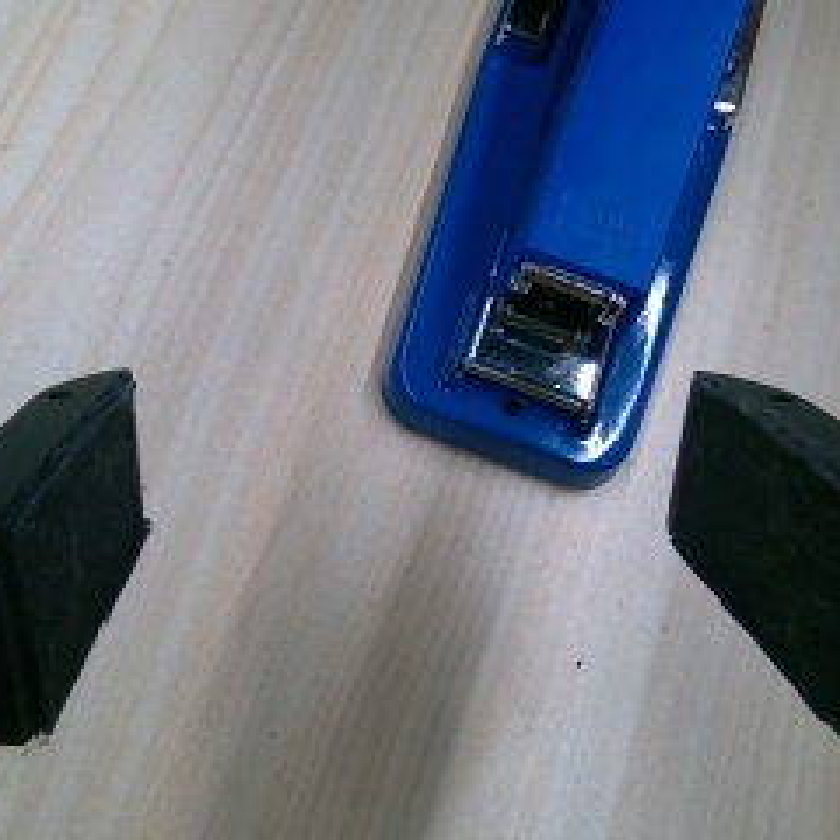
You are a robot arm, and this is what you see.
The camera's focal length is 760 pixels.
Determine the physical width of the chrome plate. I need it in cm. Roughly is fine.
2 cm.
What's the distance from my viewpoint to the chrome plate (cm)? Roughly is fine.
14 cm.
